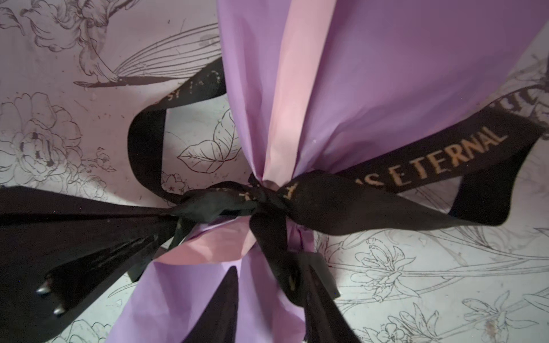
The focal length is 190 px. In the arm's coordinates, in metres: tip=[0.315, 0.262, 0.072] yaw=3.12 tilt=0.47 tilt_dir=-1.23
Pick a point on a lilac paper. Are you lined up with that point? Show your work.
Lilac paper: at (255, 311)
Spot straight below the gripper: (269, 270)
Gap right in the image ≈ -0.005 m
Gap up in the image ≈ -0.014 m
Image right, in the arm's axes = (cos(yaw), sin(yaw)) = (cos(3.12), sin(3.12)) = (-1.000, 0.022)
Image up, in the arm's axes = (-sin(yaw), cos(yaw)) = (-0.022, -1.000)
Move = gap right × image right + gap up × image up = -0.005 × (-1.000, 0.022) + (-0.014) × (-0.022, -1.000) = (0.005, 0.014) m
Target = tip + move = (0.315, 0.262) + (0.005, 0.014) = (0.320, 0.276) m
Distance to move = √(0.005² + 0.014²) = 0.015 m
Lined up (within 0.02 m)? 0.015 < 0.02, so yes
